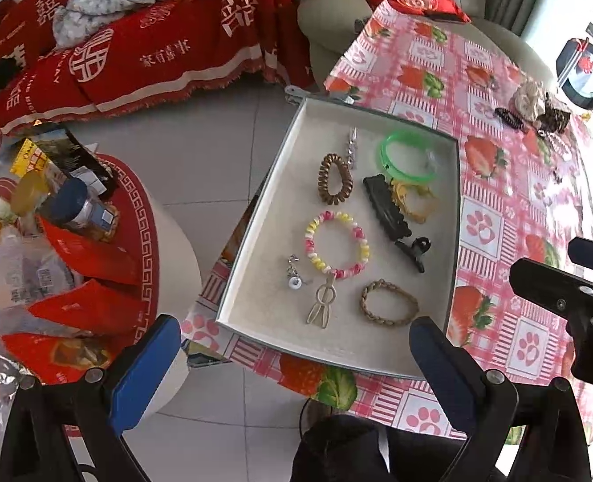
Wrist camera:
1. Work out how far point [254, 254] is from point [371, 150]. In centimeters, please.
19.1 centimeters
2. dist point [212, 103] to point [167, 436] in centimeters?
131.8 centimeters
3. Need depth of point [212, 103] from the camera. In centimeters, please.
106.0 centimeters
